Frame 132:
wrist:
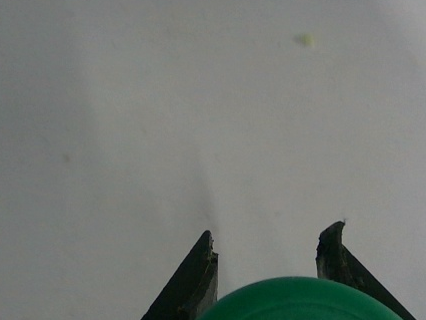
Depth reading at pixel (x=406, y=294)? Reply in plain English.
Somewhere near 17.0 centimetres.

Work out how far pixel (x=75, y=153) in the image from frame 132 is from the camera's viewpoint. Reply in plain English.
Depth: 16.7 centimetres.

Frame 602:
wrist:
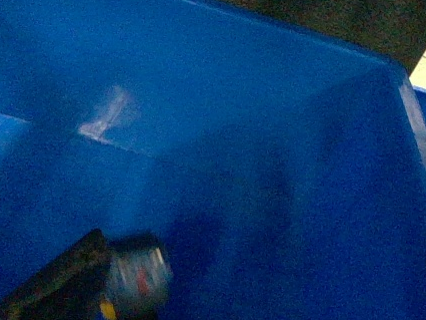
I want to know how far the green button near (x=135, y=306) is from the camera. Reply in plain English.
It's about 23.8 centimetres away.

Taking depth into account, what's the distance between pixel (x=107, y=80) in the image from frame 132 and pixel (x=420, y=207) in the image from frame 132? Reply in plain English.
Best guess: 16.4 centimetres.

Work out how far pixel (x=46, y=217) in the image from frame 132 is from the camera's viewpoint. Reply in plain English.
15.1 centimetres from the camera.

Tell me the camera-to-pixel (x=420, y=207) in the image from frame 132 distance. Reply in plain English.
Approximately 19.3 centimetres.

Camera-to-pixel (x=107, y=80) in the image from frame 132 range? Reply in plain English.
It's about 18.8 centimetres away.

